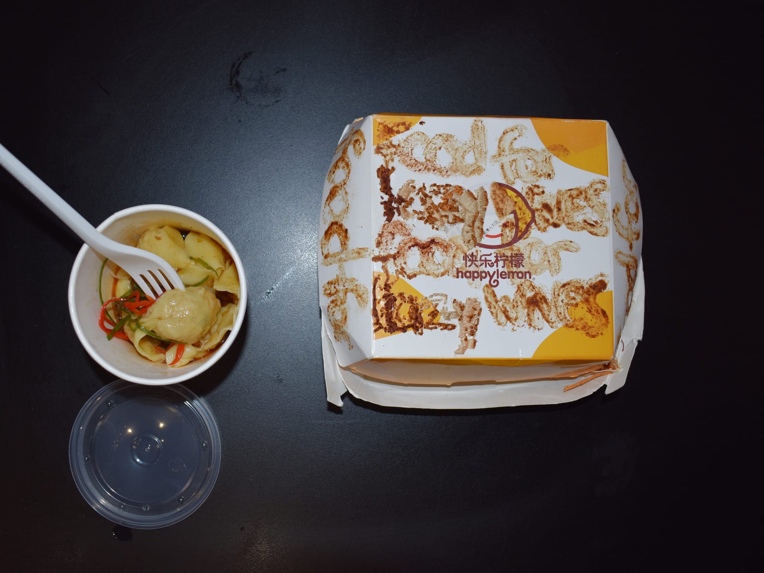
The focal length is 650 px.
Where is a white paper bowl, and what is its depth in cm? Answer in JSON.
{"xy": [91, 300], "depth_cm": 37.4}
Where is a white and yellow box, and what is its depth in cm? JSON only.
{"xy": [478, 261], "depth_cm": 36.2}
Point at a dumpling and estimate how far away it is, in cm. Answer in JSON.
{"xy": [183, 314], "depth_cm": 36.0}
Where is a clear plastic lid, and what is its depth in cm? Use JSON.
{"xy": [144, 453], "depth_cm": 45.9}
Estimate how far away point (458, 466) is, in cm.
45.1
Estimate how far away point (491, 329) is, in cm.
35.9
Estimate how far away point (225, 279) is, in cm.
39.2
